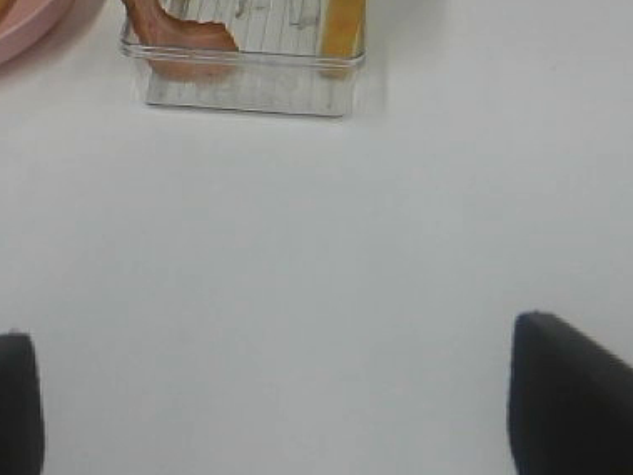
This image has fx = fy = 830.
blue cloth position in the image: No blue cloth visible
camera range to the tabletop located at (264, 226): 0.428 metres
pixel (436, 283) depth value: 0.412 metres
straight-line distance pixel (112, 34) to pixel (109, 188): 0.123 metres
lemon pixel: Can't see any lemon
